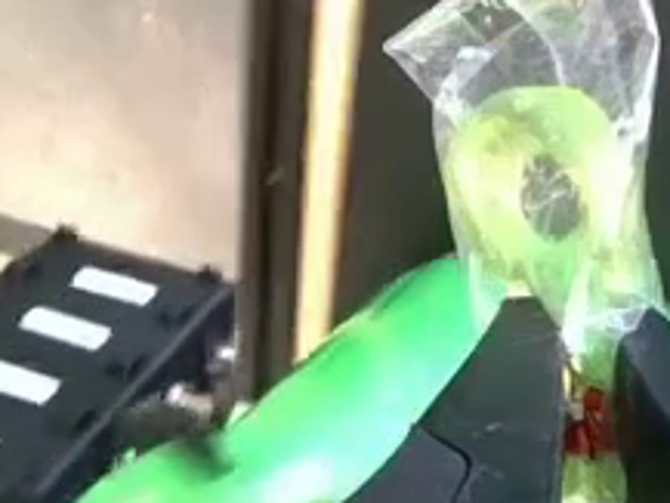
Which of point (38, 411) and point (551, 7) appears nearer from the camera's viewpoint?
point (551, 7)

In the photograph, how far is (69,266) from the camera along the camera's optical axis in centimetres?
59.1

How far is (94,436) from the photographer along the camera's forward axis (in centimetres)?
48.4

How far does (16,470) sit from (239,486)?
321 mm

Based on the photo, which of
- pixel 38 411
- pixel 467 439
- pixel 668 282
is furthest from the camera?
pixel 38 411

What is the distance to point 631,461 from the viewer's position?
0.086m

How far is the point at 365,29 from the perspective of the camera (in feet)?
0.903

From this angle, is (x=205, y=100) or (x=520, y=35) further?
(x=205, y=100)

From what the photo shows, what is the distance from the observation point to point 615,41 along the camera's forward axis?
11.5 centimetres

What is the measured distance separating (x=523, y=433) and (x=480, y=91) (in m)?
0.061

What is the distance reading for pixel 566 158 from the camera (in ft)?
0.377

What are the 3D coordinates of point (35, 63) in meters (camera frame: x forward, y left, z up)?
(1.427, 0.400, 0.259)

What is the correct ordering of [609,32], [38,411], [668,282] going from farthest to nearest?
[38,411] → [668,282] → [609,32]

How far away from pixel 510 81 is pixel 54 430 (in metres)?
0.403

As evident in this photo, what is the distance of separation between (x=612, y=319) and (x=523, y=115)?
0.108 ft

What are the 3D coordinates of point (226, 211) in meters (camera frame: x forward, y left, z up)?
(1.433, 0.143, 0.058)

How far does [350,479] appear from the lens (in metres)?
0.169

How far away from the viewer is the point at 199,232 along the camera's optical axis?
1.476 metres

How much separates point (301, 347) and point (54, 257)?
0.963 feet

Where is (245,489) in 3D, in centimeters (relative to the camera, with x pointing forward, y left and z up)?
(17.0, 1.4, -3.8)

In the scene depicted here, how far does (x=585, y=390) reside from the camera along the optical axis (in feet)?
0.303

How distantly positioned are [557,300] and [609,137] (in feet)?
0.073

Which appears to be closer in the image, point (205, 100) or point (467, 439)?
point (467, 439)
